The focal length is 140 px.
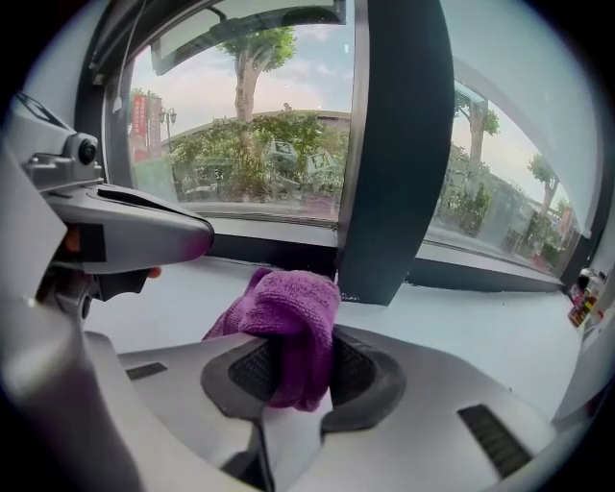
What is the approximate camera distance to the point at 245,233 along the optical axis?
0.690 ft

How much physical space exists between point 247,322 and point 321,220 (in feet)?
0.703

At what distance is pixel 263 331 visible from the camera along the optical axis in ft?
0.247

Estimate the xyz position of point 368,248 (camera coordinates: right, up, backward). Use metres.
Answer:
(0.059, 0.001, -0.133)

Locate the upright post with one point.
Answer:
(398,144)

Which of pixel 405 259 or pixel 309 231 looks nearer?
pixel 405 259

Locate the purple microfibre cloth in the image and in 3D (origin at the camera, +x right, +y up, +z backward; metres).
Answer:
(287, 308), at (-0.011, -0.033, -0.078)

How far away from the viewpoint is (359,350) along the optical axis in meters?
0.061

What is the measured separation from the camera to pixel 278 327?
75mm

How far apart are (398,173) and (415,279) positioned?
178 mm

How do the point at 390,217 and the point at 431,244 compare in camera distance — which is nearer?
the point at 390,217

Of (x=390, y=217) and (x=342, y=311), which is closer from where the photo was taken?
(x=390, y=217)

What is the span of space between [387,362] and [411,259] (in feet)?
0.386

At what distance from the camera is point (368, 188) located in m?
0.107

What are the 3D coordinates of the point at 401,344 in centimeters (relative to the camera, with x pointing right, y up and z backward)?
(4.9, -4.9, -6.0)

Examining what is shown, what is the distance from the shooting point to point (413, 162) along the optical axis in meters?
0.089

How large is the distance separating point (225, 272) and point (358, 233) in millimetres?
199

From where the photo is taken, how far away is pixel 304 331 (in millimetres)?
78

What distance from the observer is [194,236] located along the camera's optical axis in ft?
0.245
